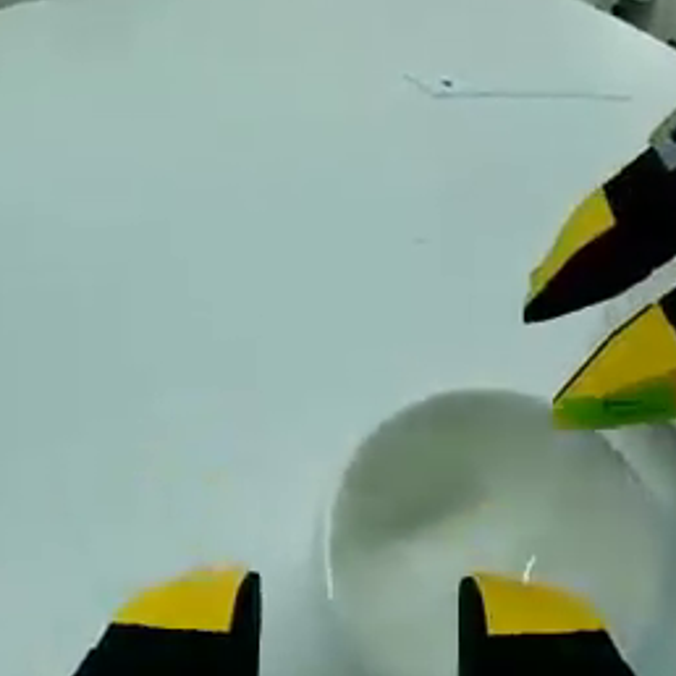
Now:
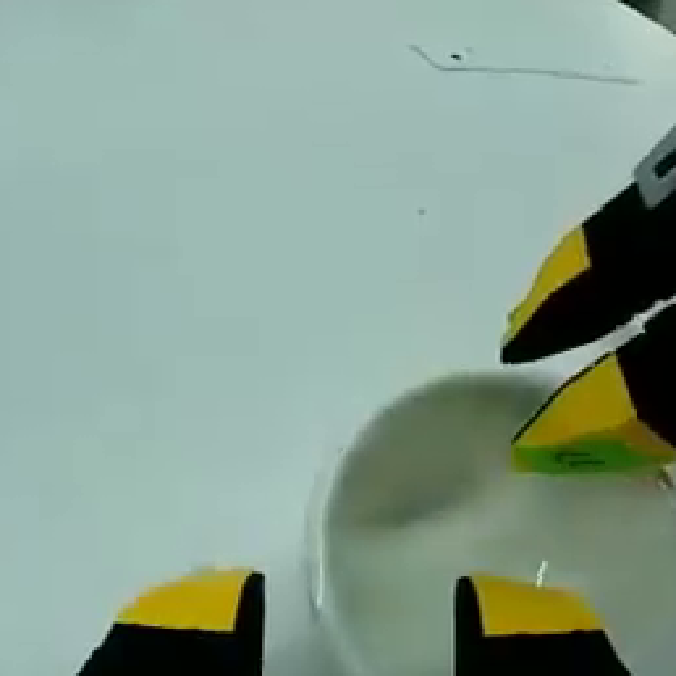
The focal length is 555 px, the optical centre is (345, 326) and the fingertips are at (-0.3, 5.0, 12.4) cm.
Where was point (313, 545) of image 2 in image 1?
[321, 545]
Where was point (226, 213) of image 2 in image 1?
[233, 248]
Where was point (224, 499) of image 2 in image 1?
[236, 508]
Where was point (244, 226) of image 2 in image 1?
[251, 260]
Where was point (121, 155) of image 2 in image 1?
[132, 195]
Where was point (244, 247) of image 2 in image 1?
[251, 280]
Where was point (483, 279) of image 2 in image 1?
[476, 296]
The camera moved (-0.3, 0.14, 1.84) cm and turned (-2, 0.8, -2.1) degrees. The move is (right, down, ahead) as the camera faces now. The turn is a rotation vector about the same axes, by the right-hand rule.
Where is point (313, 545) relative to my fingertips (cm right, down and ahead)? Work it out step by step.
Match in image 1: (321, 545)
Lens distortion: small
Without the rotation = (321, 545) rotated by (2, -0.8, 2.1) degrees = (306, 522)
Shift in y = 522 - 545 = -23 px
Pixels from centre = 522 - 326 = 196 px
Depth = (focal length * move down - pixels from centre * move ahead) / shift = (555 * 0.14 - 196 * 1.84) / (-23) = (77.7 - 360.64) / (-23) = -282.94 / (-23) = 12.3 cm
Right of the camera ≈ -0.7 cm
Down from the camera ≈ 5.1 cm
From the fingertips = (right, down, depth) - fingertips = (-0.7, 5.1, 12.3) - (-0.3, 5.0, 12.4) = (-0.4, 0.1, -0.1) cm
Would the fingertips close on that exact spot? yes
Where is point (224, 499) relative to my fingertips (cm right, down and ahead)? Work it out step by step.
Match in image 1: (236, 508)
Lens distortion: too large to triangulate
Depth ≈ 17.8 cm
Right of the camera ≈ -4.1 cm
Down from the camera ≈ 5.8 cm
From the fingertips = (right, down, depth) - fingertips = (-4.1, 5.8, 17.8) - (-0.3, 5.0, 12.4) = (-3.8, 0.8, 5.4) cm
Would the fingertips close on that exact spot? no
